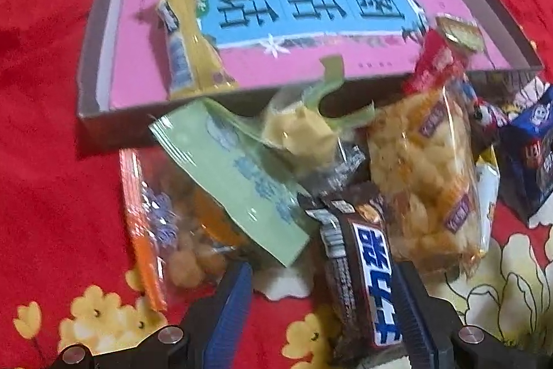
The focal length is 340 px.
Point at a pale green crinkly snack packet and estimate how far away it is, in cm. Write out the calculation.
Position in the image: (234, 169)
Edges: (176, 108), (307, 242)
Span in pixels = sqrt((307 - 176)^2 + (242 - 108)^2) = 187 px
True span ≈ 7.9 cm
Distance = focal length * true span / span in pixels = 340 * 7.9 / 187 = 14.4 cm
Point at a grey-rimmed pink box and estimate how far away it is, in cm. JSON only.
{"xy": [123, 66], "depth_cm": 17.4}
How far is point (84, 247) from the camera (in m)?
0.13
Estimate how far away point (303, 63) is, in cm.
20.0
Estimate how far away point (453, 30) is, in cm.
20.8
